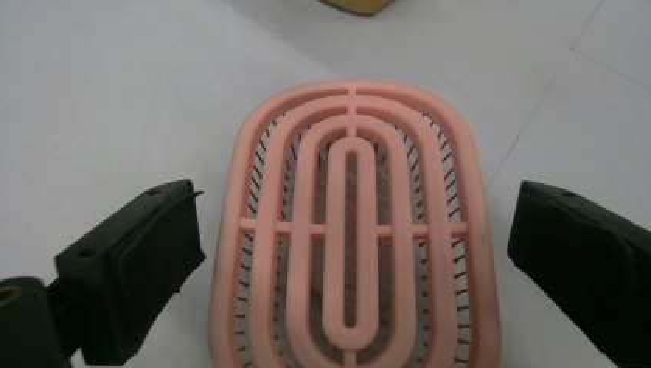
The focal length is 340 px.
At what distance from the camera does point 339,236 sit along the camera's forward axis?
0.096m

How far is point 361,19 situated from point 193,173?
0.363 feet

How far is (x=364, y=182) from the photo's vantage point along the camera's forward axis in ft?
0.314

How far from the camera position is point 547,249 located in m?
0.081

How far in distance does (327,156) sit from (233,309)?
5.5 cm

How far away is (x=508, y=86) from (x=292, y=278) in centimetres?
13.6

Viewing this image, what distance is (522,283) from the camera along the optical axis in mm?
123

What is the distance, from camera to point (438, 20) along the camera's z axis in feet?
0.559

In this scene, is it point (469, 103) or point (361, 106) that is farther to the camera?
point (469, 103)

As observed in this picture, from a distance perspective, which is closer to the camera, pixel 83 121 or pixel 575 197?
pixel 575 197

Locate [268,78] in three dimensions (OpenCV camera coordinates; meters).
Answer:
(-0.026, -0.048, 0.154)

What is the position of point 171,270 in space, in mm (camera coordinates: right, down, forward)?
(-36, 20, 78)

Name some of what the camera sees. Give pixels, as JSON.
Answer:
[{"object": "pink oval plastic hairbrush", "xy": [353, 232]}]

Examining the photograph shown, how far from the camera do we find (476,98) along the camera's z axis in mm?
153

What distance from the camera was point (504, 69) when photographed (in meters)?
0.160

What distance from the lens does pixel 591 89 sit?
157mm

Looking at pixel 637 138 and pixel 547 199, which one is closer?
pixel 547 199

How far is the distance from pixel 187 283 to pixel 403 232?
0.079 metres
